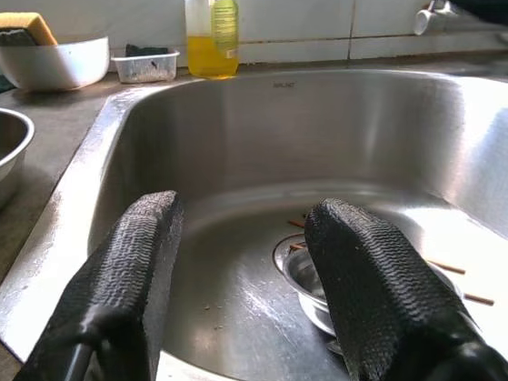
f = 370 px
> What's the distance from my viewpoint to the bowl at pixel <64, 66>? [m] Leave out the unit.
0.409
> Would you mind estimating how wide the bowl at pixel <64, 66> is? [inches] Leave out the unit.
2.0
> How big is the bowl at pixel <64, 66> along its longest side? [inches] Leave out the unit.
4.6
